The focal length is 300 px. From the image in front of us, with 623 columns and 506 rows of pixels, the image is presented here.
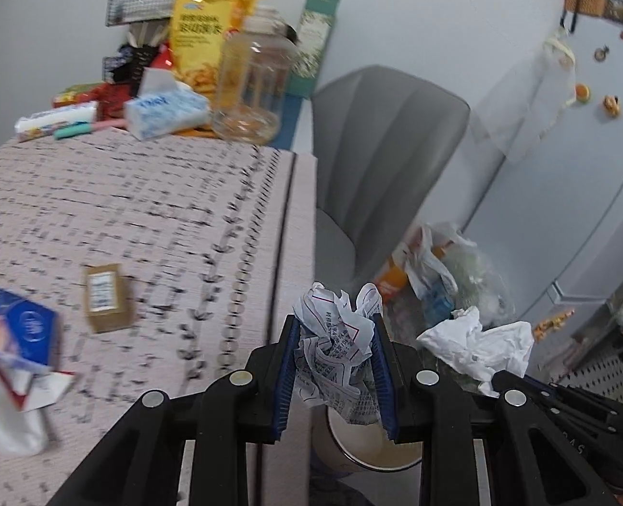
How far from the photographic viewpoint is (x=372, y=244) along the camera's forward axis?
67.1cm

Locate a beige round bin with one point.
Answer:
(371, 450)

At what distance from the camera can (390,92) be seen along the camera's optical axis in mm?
670

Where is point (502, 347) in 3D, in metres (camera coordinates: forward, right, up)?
(0.189, 0.149, -0.075)

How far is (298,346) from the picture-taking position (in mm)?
111

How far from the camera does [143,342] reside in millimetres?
189

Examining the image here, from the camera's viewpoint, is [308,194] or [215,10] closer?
[308,194]

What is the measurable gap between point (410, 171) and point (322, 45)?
43.5cm

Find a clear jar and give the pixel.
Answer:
(253,85)

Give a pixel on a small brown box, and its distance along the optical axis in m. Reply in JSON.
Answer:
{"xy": [107, 297], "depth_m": 0.176}

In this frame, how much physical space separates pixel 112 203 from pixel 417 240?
100.0 centimetres

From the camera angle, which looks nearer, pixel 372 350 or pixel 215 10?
pixel 372 350

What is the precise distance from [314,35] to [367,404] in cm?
82.2

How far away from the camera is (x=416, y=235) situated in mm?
1117

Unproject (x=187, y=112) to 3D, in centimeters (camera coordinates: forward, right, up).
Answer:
(42.9, -21.3, 23.6)

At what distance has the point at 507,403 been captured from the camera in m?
0.06

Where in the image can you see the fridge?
[611,157]

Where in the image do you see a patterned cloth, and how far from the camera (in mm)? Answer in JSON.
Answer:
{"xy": [140, 210], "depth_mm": 288}

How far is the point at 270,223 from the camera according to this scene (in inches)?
12.62

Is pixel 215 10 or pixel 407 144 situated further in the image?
pixel 407 144

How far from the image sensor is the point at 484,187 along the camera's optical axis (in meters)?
1.00

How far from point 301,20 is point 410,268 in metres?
0.89

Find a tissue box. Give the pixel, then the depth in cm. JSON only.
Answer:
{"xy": [167, 112], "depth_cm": 39.9}
